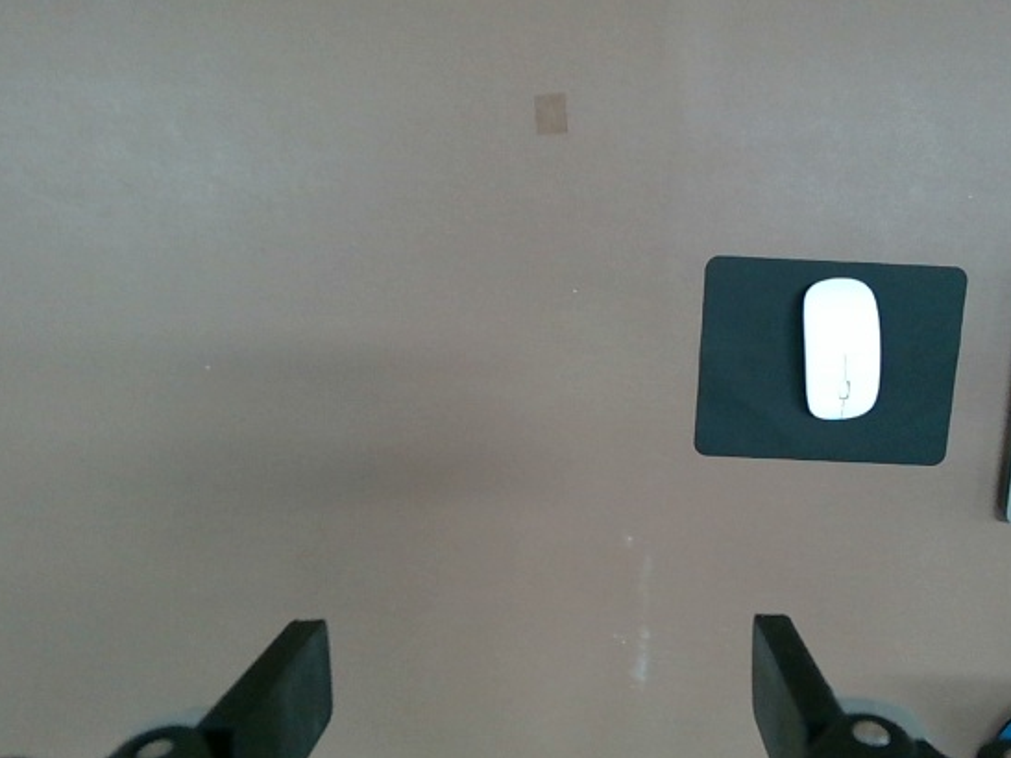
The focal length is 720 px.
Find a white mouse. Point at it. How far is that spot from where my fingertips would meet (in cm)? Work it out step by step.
Where the fingertips would meet: pixel (544, 630), depth ≈ 16.4 cm
White mouse: pixel (840, 315), depth ≈ 55.3 cm
Ahead = object depth − fingertip depth = 55.3 − 16.4 = 38.9 cm
Right of the fingertips ≈ 20.4 cm
Down from the fingertips ≈ -9.6 cm
Straight-line distance = √(ahead² + right² + down²) = √(38.9² + 20.4² + (-9.6)²) = 45.0 cm
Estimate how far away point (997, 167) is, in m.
0.551
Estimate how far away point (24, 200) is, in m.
0.566
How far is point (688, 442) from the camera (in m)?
0.590
